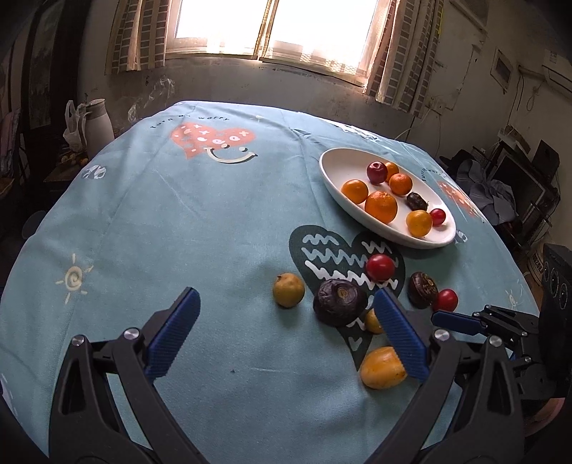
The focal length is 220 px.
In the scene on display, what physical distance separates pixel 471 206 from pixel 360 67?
2.903 ft

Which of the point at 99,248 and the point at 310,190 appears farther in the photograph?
the point at 310,190

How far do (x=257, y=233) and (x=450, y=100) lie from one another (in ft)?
4.854

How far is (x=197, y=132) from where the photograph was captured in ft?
1.143

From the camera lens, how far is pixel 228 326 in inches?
5.99

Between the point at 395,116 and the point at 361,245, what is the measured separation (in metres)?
1.136

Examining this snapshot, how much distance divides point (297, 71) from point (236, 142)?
2.673 feet

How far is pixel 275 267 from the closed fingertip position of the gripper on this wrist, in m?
0.071

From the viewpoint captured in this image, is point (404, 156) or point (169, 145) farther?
point (404, 156)

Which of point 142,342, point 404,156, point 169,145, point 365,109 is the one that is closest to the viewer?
point 142,342

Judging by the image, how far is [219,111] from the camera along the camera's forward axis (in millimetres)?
467

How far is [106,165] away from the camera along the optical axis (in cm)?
22.9

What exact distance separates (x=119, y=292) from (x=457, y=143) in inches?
68.39

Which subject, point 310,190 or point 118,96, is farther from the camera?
point 118,96

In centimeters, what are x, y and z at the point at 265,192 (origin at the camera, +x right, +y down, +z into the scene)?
(-2.6, -4.3, 27.7)

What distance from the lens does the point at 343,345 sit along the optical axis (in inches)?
6.31

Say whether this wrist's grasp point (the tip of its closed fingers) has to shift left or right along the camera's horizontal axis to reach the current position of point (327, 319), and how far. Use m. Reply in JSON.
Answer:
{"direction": "right", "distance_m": 0.034}

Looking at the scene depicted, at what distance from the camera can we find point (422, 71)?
0.704 m

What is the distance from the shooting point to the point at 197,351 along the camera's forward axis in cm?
13.1

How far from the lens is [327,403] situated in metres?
0.120

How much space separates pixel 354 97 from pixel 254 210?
105.0 cm

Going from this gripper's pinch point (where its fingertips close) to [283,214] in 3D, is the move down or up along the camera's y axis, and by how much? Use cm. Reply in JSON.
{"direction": "up", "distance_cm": 4.9}

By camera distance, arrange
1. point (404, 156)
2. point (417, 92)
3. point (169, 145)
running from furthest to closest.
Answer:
point (417, 92) > point (404, 156) > point (169, 145)

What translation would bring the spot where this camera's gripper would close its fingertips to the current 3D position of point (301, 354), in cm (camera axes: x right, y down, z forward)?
(1.2, 6.4, 1.8)

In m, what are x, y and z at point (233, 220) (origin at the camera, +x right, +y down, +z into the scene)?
(-0.056, -0.006, 0.228)

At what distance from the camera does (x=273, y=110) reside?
563 mm

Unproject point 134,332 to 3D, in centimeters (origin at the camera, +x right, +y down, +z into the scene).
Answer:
(-6.0, 4.2, 6.4)
